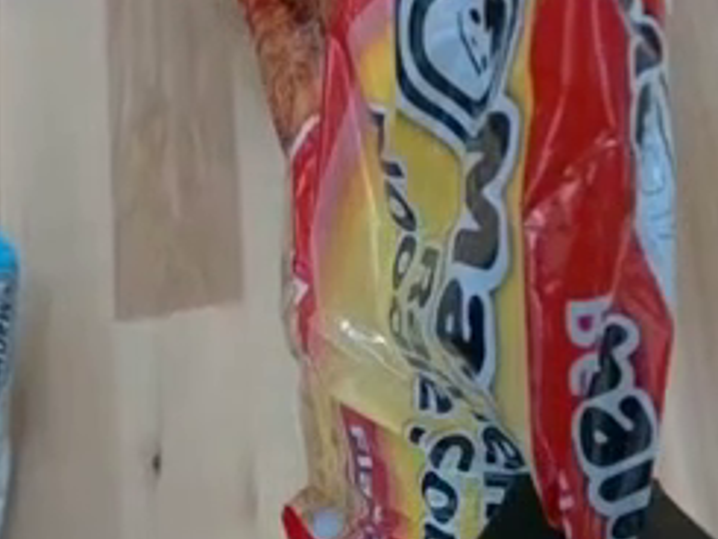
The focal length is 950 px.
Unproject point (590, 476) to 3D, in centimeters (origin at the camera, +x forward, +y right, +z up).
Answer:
(8.6, 2.2, -1.9)

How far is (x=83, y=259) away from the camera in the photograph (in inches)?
13.38

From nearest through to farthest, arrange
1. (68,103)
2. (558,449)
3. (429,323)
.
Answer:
(558,449) < (429,323) < (68,103)

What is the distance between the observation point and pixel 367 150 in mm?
114

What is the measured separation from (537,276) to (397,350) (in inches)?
1.31

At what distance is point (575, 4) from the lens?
0.285ft

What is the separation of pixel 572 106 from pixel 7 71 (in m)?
0.322

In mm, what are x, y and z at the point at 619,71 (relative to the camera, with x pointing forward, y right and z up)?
(87, 24, 18)

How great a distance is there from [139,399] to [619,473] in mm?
254

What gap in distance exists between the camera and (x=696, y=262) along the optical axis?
27.9 centimetres

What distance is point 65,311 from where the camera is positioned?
336 millimetres

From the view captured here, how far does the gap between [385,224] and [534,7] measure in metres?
0.033

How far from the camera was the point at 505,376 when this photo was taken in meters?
0.093

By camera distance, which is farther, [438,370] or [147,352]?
[147,352]

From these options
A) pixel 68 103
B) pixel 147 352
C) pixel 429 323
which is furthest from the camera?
pixel 68 103

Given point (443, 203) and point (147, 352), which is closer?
point (443, 203)

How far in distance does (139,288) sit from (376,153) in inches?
9.12

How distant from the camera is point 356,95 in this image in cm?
11.5

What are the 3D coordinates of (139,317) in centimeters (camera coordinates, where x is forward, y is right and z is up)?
(32.8, -7.2, -1.7)

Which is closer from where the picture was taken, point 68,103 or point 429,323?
point 429,323

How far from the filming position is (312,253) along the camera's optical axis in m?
0.133

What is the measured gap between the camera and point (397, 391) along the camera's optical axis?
12.0 centimetres

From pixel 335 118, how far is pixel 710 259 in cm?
19.0
